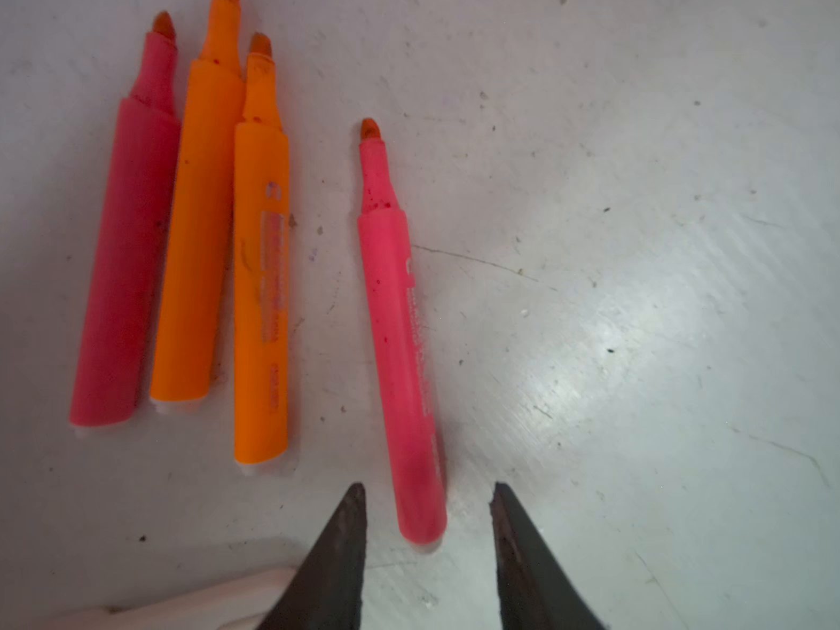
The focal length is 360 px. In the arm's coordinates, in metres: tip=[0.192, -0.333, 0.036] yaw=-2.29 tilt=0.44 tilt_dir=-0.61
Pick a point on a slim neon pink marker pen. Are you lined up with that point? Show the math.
Slim neon pink marker pen: pixel (415, 468)
Spot straight below the gripper: (427, 485)
Offset right in the image ≈ -0.004 m
Offset up in the image ≈ 0.005 m
Image right, in the arm's axes = (cos(yaw), sin(yaw)) = (cos(-2.29), sin(-2.29)) = (-0.659, -0.752)
Image up, in the arm's axes = (-sin(yaw), cos(yaw)) = (0.752, -0.659)
Move = offset right * image right + offset up * image up = -0.004 * (-0.659, -0.752) + 0.005 * (0.752, -0.659) = (0.006, 0.000) m
New position = tip + move = (0.192, -0.333) + (0.006, 0.000) = (0.198, -0.333) m
Distance to move = sqrt(0.006^2 + 0.000^2) = 0.006 m
Lined up (within 0.02 m)? 0.006 < 0.02, so yes
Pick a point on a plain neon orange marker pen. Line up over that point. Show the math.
Plain neon orange marker pen: pixel (259, 241)
Spot straight below the gripper: (427, 485)
Offset right in the image ≈ -0.048 m
Offset up in the image ≈ 0.067 m
Image right, in the arm's axes = (cos(yaw), sin(yaw)) = (cos(-2.29), sin(-2.29)) = (-0.659, -0.752)
Image up, in the arm's axes = (-sin(yaw), cos(yaw)) = (0.752, -0.659)
Move = offset right * image right + offset up * image up = -0.048 * (-0.659, -0.752) + 0.067 * (0.752, -0.659) = (0.082, -0.008) m
New position = tip + move = (0.192, -0.333) + (0.082, -0.008) = (0.274, -0.341) m
Distance to move = sqrt(0.082^2 + (-0.008)^2) = 0.082 m
Lined up to begin with (within 0.02 m)? 0.082 >= 0.02, so no
